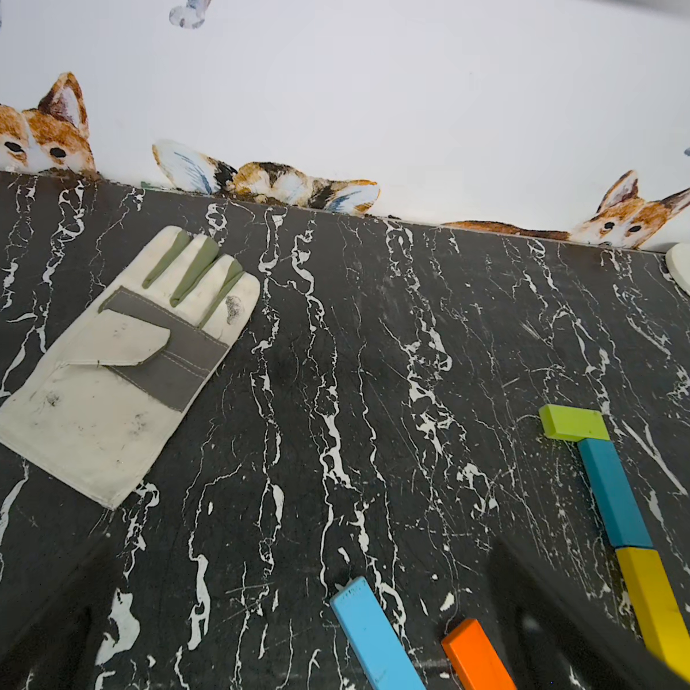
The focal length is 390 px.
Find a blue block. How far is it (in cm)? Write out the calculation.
Pixel: (359, 612)
Endpoints: (355, 652), (394, 632)
Span in the image = sqrt((394 - 355)^2 + (652 - 632)^2) = 44 px
Actual span ≈ 2.9 cm
Depth = focal length * actual span / span in the image = 390 * 2.9 / 44 = 25.7 cm
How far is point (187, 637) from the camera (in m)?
0.258
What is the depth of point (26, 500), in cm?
28.0
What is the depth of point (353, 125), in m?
0.451
